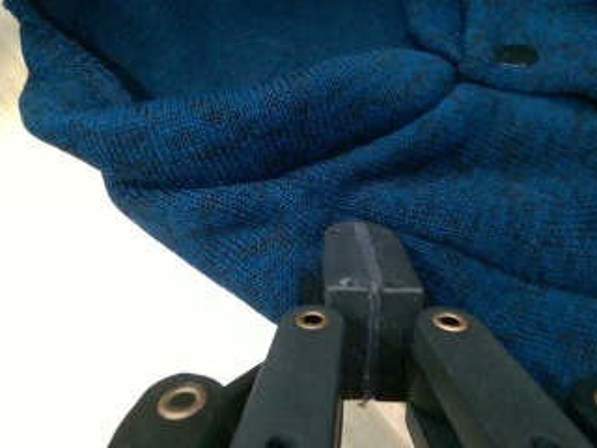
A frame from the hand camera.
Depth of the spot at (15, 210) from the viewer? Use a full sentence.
The picture puts the spot at (15, 210) at a depth of 15 cm.
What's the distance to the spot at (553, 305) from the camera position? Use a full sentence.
The picture puts the spot at (553, 305) at a depth of 9 cm.
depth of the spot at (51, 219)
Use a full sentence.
The camera's distance to the spot at (51, 219) comes out to 14 cm.
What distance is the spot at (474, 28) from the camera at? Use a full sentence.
The distance from the camera to the spot at (474, 28) is 14 cm.
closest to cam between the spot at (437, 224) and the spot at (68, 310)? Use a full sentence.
In this photo, of the spot at (437, 224) and the spot at (68, 310), the one closer to the camera is the spot at (437, 224).
